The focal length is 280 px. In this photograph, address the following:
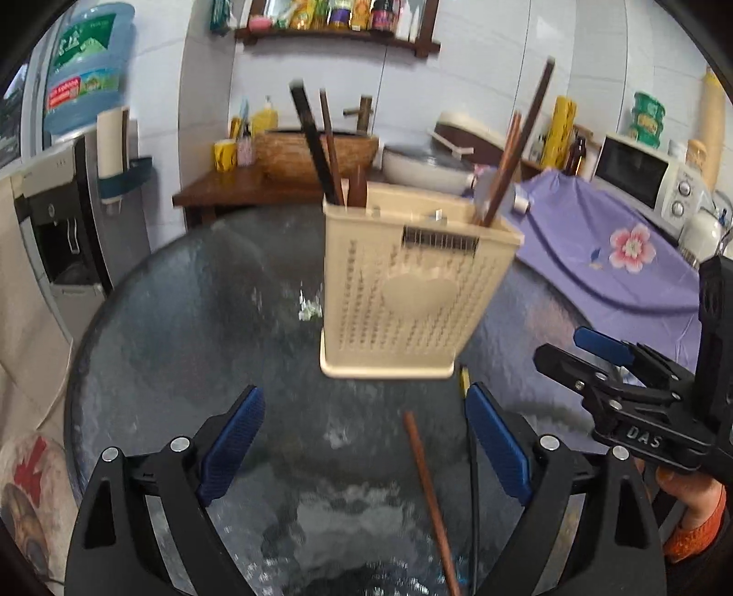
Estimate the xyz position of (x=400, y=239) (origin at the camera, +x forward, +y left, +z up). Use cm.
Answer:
(16.9, -2.1, 4.3)

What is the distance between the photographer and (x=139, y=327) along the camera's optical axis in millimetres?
253

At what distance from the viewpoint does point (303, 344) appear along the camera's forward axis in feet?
0.929

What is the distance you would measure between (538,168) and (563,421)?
3.724 feet

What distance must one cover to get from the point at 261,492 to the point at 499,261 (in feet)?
0.790

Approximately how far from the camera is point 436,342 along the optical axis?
0.240m

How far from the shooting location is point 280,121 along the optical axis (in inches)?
35.09

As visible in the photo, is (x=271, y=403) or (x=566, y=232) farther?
(x=566, y=232)

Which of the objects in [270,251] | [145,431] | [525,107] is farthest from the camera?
[525,107]

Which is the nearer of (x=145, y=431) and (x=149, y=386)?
(x=145, y=431)

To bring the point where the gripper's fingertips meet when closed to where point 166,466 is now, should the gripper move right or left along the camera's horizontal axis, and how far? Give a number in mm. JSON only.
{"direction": "left", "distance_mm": 56}

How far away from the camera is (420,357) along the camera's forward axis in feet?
0.828

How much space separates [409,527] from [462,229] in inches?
8.32

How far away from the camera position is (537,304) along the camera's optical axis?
0.418 m

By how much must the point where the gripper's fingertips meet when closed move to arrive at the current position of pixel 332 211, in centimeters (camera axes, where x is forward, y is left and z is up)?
(2.7, 1.9, 9.2)

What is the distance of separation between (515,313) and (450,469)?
0.275 metres

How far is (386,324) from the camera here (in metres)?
0.220

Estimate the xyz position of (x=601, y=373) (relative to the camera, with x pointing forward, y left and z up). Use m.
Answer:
(0.114, -0.133, -0.037)

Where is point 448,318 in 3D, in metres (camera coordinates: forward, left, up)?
(0.219, -0.066, -0.008)

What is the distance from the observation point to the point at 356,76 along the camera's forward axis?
0.805 meters

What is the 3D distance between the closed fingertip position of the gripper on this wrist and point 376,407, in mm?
119

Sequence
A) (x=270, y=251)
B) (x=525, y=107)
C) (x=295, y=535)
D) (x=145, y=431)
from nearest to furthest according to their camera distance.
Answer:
(x=295, y=535) → (x=145, y=431) → (x=270, y=251) → (x=525, y=107)

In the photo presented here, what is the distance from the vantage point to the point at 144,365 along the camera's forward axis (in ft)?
0.718

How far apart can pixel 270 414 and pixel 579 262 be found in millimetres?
834

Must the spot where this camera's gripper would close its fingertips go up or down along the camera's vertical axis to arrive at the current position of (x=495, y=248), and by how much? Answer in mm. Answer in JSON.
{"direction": "up", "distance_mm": 76}

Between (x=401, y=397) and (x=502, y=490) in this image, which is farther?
(x=401, y=397)

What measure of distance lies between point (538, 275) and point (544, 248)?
0.789 feet
